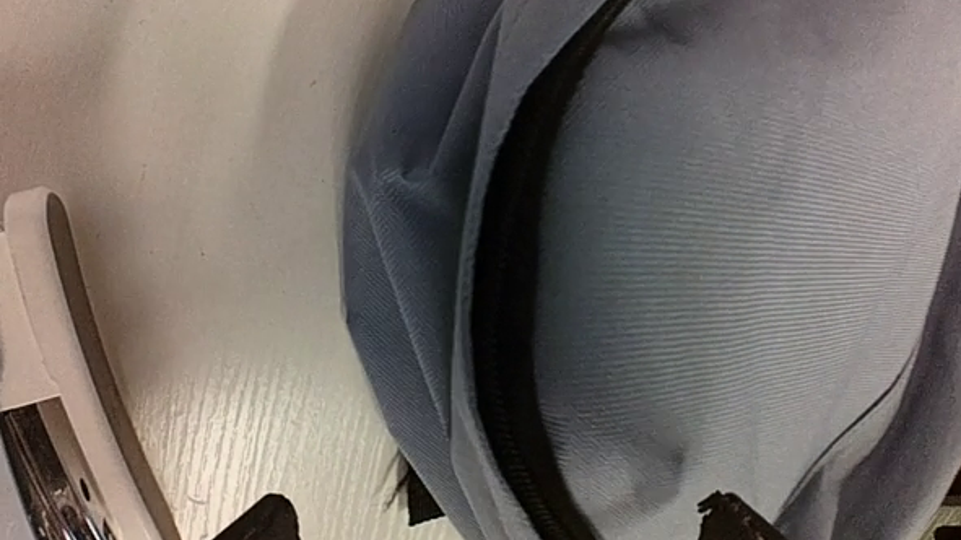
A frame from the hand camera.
### If this photo were rotated a full 360 degrees, would the stapler seen at 82,498 end up to the left or right of the zipper seen at 508,238?
Left.

### If the zipper seen at 508,238 got shoved away from the stapler seen at 82,498, would it move to the right from the camera's view?
Yes.

### If y coordinates were measured upward from the bottom edge of the photo, which of the stapler seen at 82,498 or the zipper seen at 508,238 would have the larger y?
The zipper.

